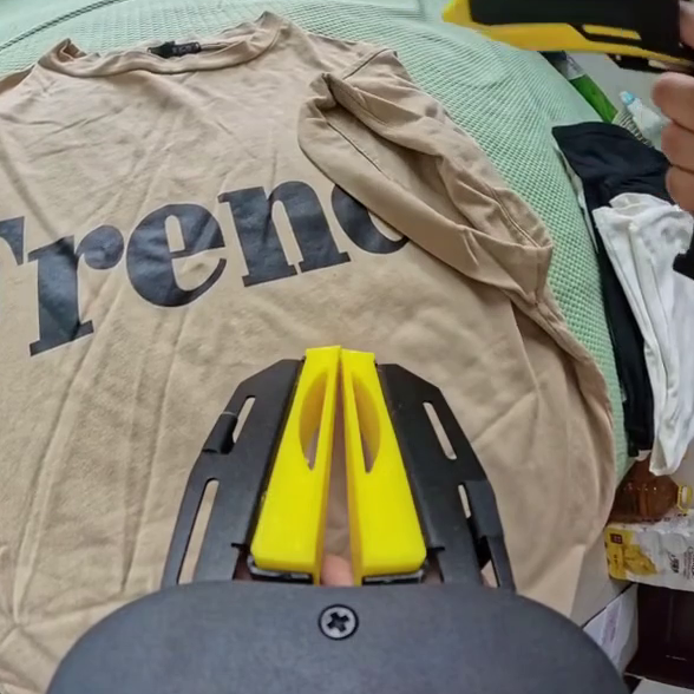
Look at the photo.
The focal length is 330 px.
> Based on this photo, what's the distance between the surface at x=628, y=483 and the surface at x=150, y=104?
1472 mm.
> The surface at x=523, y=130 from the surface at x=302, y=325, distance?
396 mm.
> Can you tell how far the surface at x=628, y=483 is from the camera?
849 mm.
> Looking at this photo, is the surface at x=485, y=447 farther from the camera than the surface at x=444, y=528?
Yes.
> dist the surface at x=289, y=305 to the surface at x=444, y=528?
145 mm.
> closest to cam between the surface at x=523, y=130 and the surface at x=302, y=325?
The surface at x=302, y=325.
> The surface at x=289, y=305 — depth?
184 mm.
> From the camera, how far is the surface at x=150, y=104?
181 mm.
